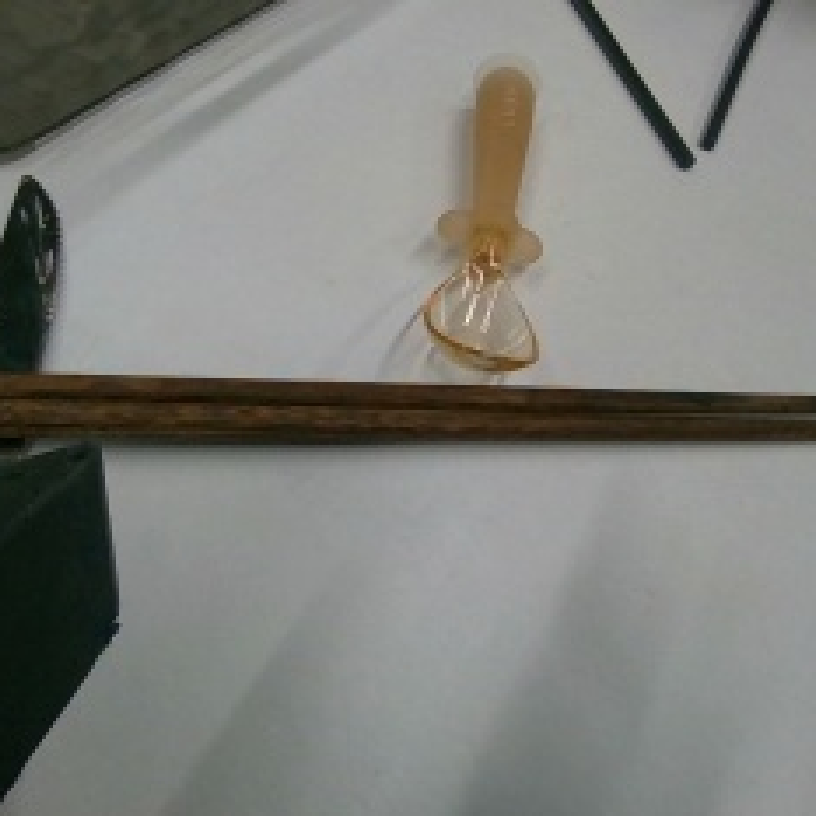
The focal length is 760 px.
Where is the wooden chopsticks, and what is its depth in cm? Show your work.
Position in the image: (306, 408)
Edge pixels: (298, 442), (299, 383)
Apparent size = √((299 − 298)² + (442 − 383)²) = 59 px
Physical size ≈ 1.2 cm
Distance = focal length × physical size / apparent size = 760 × 1.2 / 59 = 15.5 cm
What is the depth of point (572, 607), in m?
0.144
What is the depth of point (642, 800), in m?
0.125
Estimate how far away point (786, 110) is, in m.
0.282
